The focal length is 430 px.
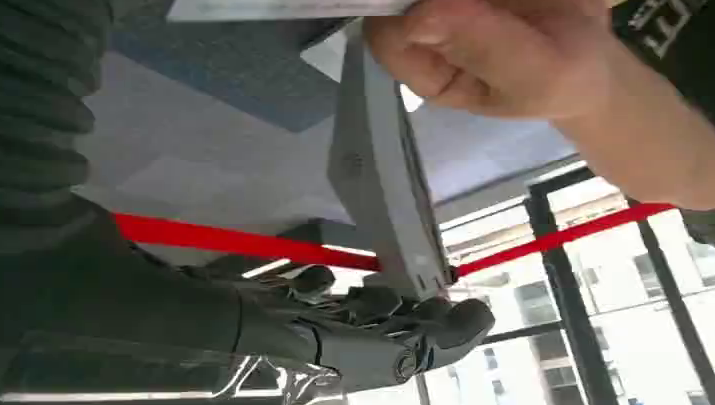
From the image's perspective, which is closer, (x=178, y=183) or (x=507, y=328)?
(x=178, y=183)

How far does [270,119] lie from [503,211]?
2.156 meters

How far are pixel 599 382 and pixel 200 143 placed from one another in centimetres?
279.1

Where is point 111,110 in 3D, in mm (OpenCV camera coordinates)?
(-981, -369, 1768)

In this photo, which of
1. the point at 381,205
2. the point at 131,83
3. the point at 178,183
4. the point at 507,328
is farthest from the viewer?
the point at 507,328

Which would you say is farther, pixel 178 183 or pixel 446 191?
pixel 446 191

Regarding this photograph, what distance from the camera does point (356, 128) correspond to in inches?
54.32

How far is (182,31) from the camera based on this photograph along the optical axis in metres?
1.428

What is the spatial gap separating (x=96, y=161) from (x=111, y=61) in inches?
30.14

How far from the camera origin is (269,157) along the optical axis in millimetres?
2323

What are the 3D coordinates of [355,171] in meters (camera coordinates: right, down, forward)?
(-0.004, -0.096, 1.343)

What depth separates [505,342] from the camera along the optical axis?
315.0cm

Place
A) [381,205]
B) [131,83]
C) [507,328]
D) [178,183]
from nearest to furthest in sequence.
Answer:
[381,205] → [131,83] → [178,183] → [507,328]

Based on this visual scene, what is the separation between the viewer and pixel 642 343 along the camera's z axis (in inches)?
105.83

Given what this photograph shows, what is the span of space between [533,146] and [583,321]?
4.030 ft

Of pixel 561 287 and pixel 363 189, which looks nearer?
pixel 363 189

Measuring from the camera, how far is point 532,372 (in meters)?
3.018

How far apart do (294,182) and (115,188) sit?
959 mm

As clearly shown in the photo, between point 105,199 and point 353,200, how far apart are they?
5.956 ft

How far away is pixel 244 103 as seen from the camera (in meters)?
1.837

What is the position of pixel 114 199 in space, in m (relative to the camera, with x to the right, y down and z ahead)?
(-1.365, -0.018, 2.501)

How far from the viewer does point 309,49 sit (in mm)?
1534

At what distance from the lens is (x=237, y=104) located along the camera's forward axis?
1.840 m
